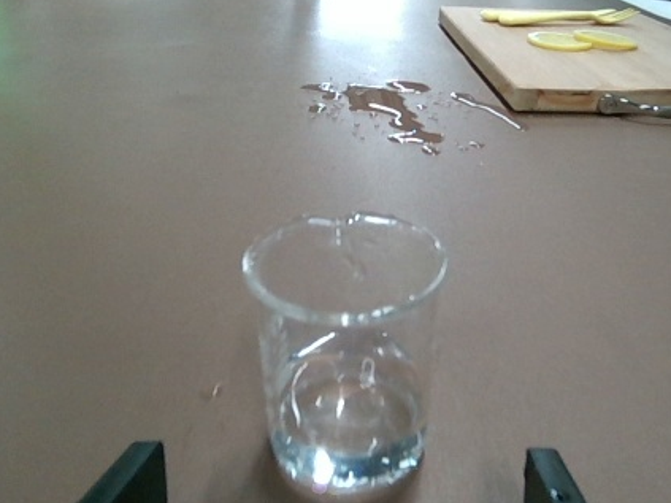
Q: What movement along the gripper's own three axes takes its tips to the small cup at <346, 287>?
(A) 0.004 meters to the left, 0.036 meters down, 0.053 meters forward
(B) 0.004 meters to the left, 0.036 meters up, 0.053 meters forward
A: (B)
